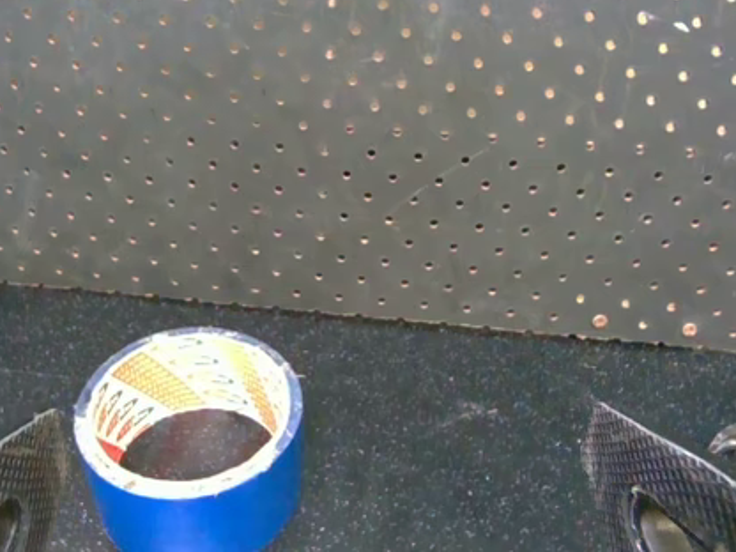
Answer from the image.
With columns numbered from the left edge, is the column shift that would bring the tape roll to the centre positive or negative?
Answer:
positive
If a plan requires the tape roll to be right of the gripper in the camera view, is that requirement met?
Answer:
no
